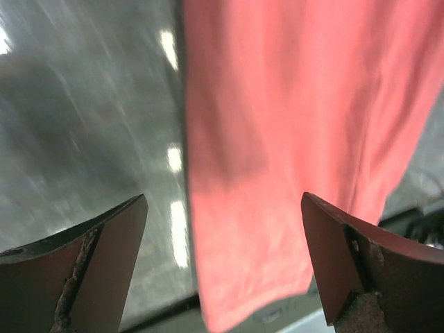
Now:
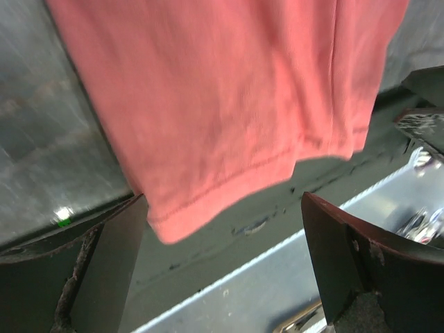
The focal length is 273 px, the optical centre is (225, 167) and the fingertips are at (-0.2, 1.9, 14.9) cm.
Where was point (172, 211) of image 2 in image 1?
[222, 312]
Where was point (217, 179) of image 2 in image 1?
[255, 288]
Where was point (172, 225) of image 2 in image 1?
[220, 320]
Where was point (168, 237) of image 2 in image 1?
[215, 328]
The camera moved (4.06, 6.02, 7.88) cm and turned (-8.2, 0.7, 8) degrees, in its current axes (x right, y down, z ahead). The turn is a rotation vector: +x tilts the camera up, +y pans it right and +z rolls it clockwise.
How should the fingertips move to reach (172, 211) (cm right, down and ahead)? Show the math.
Match in image 1: (222, 312)
Lens distortion: small
With the camera's turn undone = (222, 312) rotated by (8.2, -0.7, -8) degrees = (235, 265)
Parallax in x = 235 - 172 = 63 px
Pixels from centre = 235 - 225 = 10 px
Depth = (focal length * move right - pixels from centre * move ahead) / parallax = (273 * 4.06 - 10 * 7.88) / 63 = (1108.38 - 78.8) / 63 = 1029.58 / 63 = 16.3 cm
Right of the camera = (x - centre x) * depth / focal length = (172 - 225) * 16.3 / 273 = -3.2 cm
Down from the camera = (y - centre y) * depth / focal length = (211 - 167) * 16.3 / 273 = 2.6 cm
Offset = (right, down, depth) - fingertips = (-3.2, 2.6, 16.3) - (-0.2, 1.9, 14.9) = (-3.0, 0.7, 1.4) cm
Is that point where the fingertips would close? maybe
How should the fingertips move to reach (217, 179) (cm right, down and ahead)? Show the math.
Match in image 1: (255, 288)
Lens distortion: small
With the camera's turn undone = (255, 288) rotated by (8.2, -0.7, -8) degrees = (263, 239)
Parallax in y = 239 - 179 = 60 px
Pixels from centre = 239 - 167 = 72 px
Depth = (focal length * move down - pixels from centre * move ahead) / parallax = (273 * 6.02 - 72 * 7.88) / 60 = (1643.46 - 567.36) / 60 = 1076.1 / 60 = 17.9 cm
Right of the camera = (x - centre x) * depth / focal length = (217 - 225) * 17.9 / 273 = -0.5 cm
Down from the camera = (y - centre y) * depth / focal length = (179 - 167) * 17.9 / 273 = 0.8 cm
Offset = (right, down, depth) - fingertips = (-0.5, 0.8, 17.9) - (-0.2, 1.9, 14.9) = (-0.3, -1.1, 3.0) cm
Is that point where the fingertips would close? no
